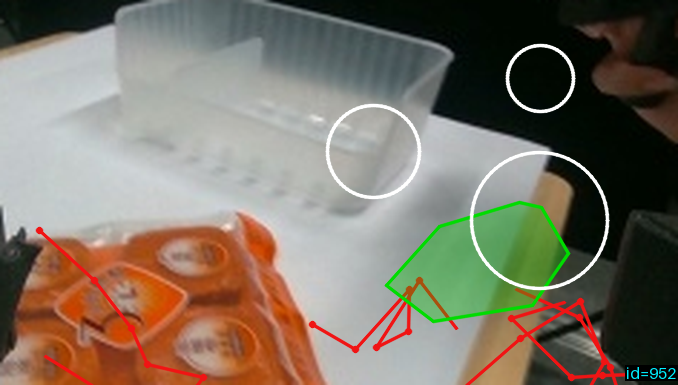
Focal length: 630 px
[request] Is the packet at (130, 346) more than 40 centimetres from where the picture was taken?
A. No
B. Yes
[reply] A
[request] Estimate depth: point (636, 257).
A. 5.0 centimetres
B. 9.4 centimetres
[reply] B
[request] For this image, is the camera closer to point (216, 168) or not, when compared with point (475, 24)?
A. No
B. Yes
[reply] B
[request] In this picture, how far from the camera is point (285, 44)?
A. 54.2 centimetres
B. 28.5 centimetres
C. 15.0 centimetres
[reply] A
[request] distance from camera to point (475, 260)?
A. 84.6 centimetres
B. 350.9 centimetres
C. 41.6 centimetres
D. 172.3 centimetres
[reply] C
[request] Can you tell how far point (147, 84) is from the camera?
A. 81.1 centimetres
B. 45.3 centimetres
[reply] B
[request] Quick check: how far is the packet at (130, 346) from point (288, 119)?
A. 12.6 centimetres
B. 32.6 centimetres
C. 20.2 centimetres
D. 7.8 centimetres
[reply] B
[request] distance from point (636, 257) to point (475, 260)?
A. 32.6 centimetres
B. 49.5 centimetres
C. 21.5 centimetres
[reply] A
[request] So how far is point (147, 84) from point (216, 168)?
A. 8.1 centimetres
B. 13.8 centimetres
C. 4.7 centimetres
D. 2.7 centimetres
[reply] A
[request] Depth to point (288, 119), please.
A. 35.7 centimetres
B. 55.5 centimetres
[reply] B
